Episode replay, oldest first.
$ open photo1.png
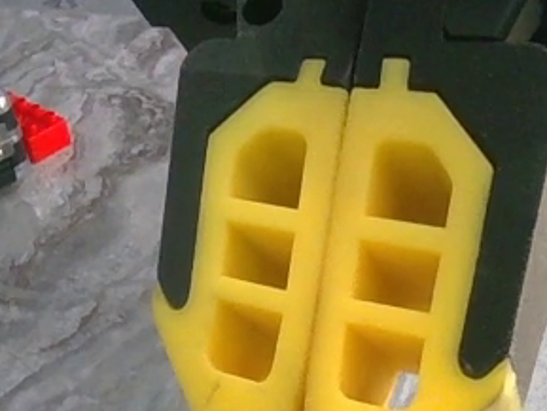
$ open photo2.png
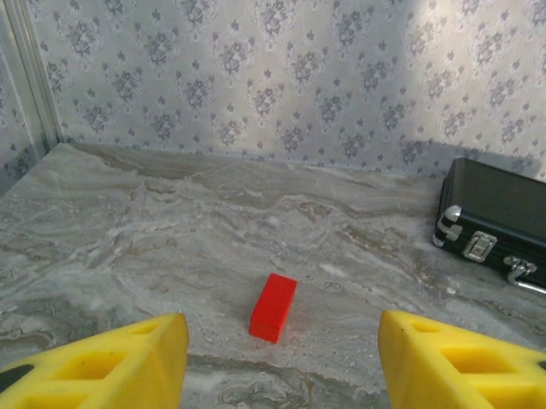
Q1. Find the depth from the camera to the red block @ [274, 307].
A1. About 0.319 m

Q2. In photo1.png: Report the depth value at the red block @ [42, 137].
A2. About 0.493 m

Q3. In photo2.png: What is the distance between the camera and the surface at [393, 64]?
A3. About 0.544 m

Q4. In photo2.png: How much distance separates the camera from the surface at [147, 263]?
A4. About 0.381 m

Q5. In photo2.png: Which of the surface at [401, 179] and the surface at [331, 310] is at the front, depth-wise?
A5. The surface at [331, 310]

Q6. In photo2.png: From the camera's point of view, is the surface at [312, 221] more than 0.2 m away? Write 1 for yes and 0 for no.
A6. 1

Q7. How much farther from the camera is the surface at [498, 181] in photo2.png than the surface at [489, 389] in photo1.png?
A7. 0.417 m

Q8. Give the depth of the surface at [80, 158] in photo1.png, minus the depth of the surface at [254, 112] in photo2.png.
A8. -0.086 m

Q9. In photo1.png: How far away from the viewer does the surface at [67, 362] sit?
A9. About 0.352 m

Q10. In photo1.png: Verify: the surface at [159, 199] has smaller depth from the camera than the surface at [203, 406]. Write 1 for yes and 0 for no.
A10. 0

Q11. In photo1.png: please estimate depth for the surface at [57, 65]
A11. About 0.611 m

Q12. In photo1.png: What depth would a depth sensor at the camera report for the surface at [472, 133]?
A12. About 0.091 m

